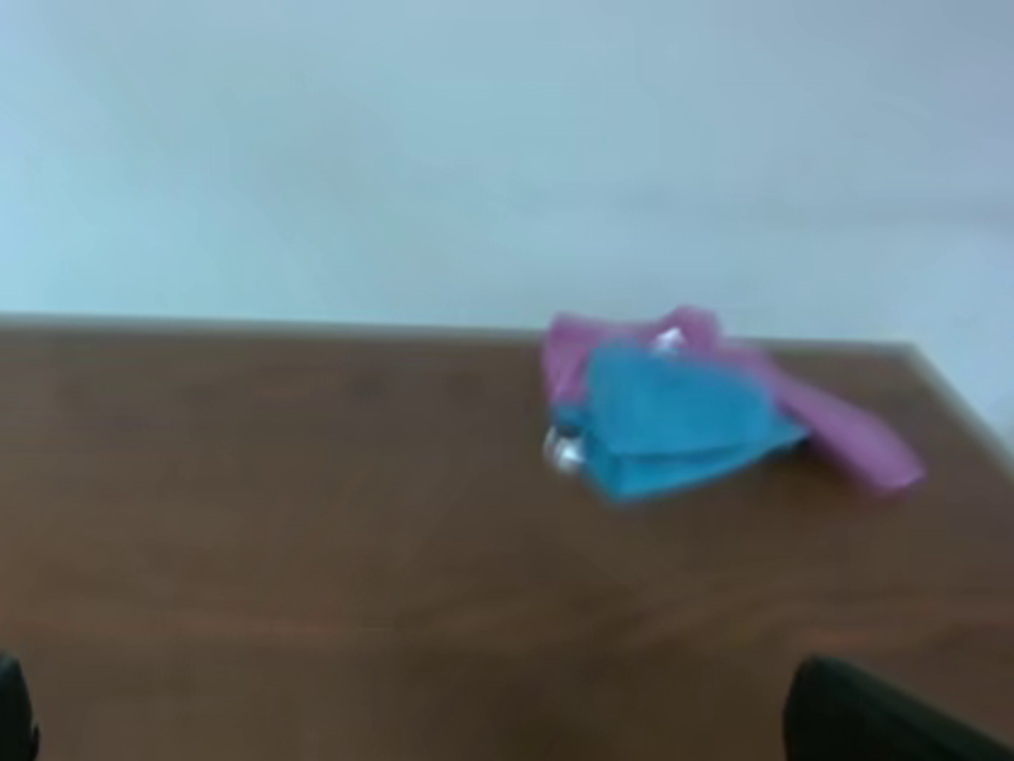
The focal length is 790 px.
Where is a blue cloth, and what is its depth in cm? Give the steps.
Position in the image: (677, 421)
Edge pixels: (656, 354), (699, 482)
Apparent size = sqrt((699 - 656)^2 + (482 - 354)^2) = 135 px
Actual size: about 10.4 cm
Distance from the camera = focal length * actual size / apparent size = 790 * 10.4 / 135 = 60.9 cm
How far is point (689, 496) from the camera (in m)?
0.593
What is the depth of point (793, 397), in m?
0.598
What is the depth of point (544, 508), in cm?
57.7
